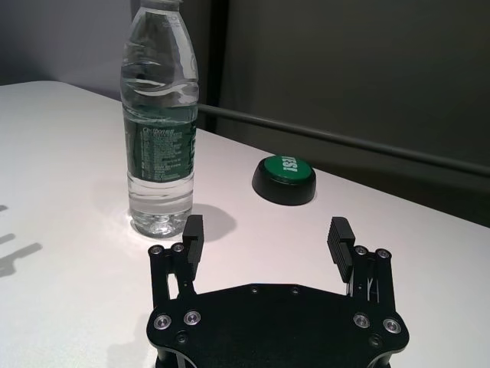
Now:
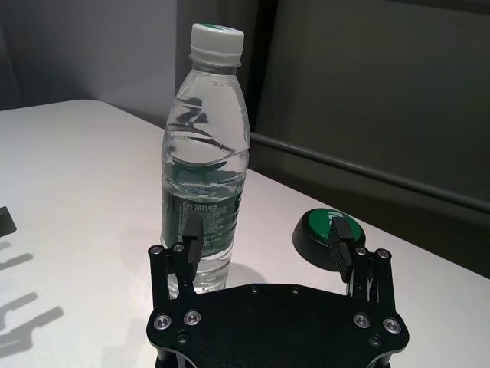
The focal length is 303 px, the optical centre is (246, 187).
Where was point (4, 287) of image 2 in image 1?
out of view
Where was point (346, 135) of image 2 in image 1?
[305, 105]
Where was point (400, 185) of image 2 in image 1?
[355, 145]
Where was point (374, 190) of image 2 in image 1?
[334, 156]
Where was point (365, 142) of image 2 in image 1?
[323, 111]
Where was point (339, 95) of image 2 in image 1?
[295, 67]
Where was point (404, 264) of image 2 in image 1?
[353, 198]
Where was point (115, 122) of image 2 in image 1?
[77, 99]
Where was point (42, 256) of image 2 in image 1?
[15, 207]
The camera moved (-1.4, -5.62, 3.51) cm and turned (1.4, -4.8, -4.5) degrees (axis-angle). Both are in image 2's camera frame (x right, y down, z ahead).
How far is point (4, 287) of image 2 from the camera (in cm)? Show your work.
Match in image 1: out of view, so can't triangulate
Depth ≈ 25.3 cm
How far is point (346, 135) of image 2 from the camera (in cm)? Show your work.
Match in image 1: (305, 105)
Lens distortion: small
With the camera's turn undone = (305, 105) rotated by (-1.4, 4.8, 4.5) degrees = (337, 117)
Shift in y = 117 − 135 = -18 px
Pixels from centre = 117 − 187 = -70 px
Depth = (focal length × move down − pixels from centre × move ahead) ÷ shift = (303 × (-5.62) − (-70) × 3.51) ÷ (-18) = (-1702.86 − (-245.7)) ÷ (-18) = -1457.16 ÷ (-18) = 81.0 cm
